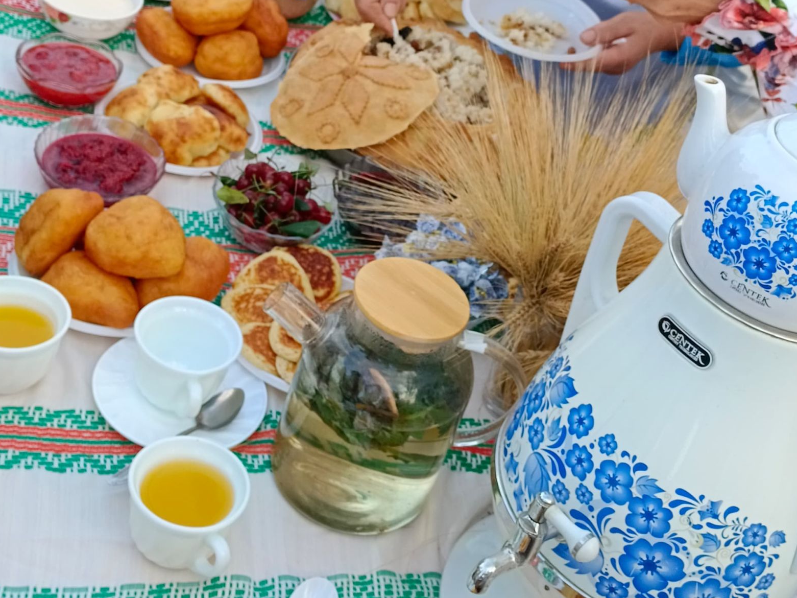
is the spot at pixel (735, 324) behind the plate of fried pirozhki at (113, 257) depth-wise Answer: no
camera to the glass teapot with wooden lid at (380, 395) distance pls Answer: ~95.8 cm
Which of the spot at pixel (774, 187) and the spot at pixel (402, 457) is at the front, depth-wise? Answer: the spot at pixel (774, 187)
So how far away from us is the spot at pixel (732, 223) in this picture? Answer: ~82.6 cm
